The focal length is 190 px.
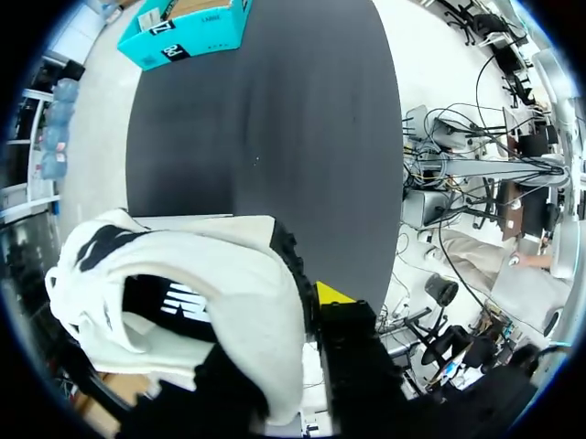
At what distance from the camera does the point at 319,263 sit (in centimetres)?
44.5

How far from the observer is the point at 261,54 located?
12.97 inches

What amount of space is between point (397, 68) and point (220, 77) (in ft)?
4.98

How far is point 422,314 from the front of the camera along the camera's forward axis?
1530 mm

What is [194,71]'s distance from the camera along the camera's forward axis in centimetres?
31.6

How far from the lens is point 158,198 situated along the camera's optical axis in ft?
1.20

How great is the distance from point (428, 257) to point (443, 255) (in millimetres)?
148

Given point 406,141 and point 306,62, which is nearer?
point 306,62

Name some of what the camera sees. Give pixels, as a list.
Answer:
- white-and-black fabric sneaker (221, 284)

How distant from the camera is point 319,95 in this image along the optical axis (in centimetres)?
36.8

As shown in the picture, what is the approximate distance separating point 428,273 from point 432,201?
0.93 meters

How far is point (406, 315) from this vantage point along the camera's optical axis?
151.7 centimetres

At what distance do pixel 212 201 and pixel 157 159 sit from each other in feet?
0.59

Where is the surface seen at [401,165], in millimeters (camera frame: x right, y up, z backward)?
(263, 127, -426)

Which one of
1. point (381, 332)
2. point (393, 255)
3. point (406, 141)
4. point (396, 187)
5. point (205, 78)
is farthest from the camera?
point (381, 332)

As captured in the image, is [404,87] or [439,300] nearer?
[404,87]

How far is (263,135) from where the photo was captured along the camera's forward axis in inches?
14.69

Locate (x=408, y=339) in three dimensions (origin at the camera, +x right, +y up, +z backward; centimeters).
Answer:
(103.5, -115.8, -128.8)
